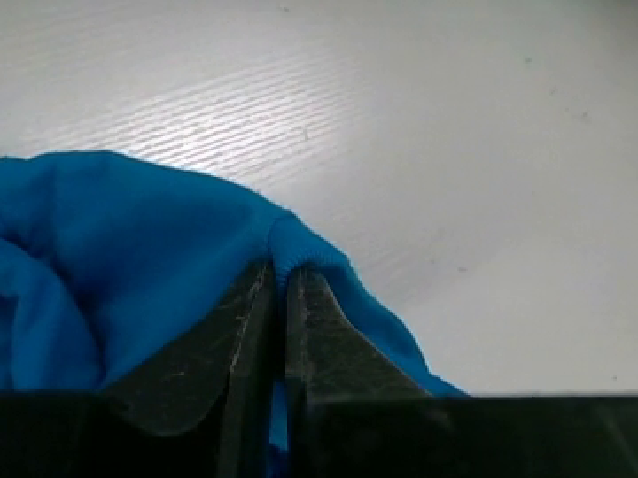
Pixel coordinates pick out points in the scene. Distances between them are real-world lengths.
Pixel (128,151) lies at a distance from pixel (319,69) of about 10.3 cm.
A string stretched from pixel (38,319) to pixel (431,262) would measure 18.1 cm.
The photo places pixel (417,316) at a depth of 32.7 cm.
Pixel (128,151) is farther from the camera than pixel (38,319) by 6.5 cm.
